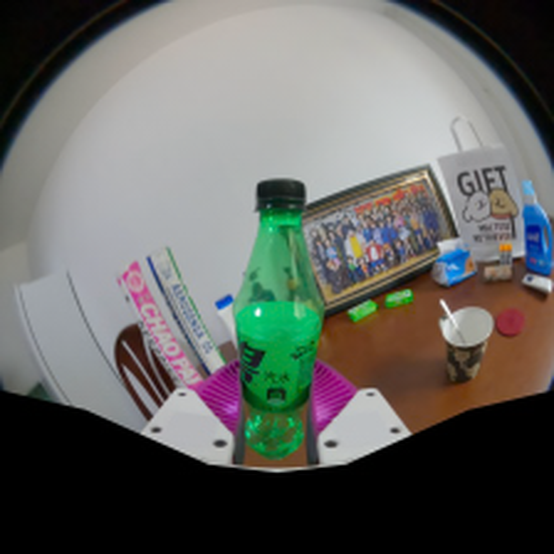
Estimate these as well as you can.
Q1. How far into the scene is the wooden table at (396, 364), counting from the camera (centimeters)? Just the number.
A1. 34.4

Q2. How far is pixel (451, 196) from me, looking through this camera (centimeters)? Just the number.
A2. 47.8

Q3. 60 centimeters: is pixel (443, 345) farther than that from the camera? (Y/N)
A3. N

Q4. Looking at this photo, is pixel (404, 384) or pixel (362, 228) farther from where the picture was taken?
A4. pixel (362, 228)

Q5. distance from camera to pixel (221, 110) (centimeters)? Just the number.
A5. 62.6

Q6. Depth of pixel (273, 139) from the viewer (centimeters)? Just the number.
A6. 64.8

